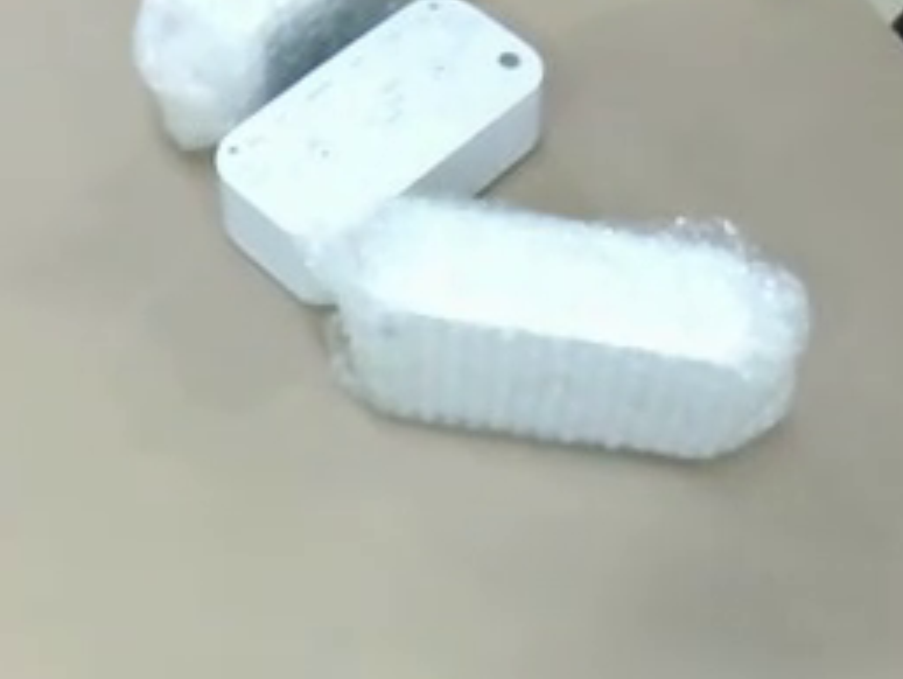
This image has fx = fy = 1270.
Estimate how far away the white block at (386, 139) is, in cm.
52.3
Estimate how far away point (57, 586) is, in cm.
44.8
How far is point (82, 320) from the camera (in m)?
0.494
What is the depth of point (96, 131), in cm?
53.3
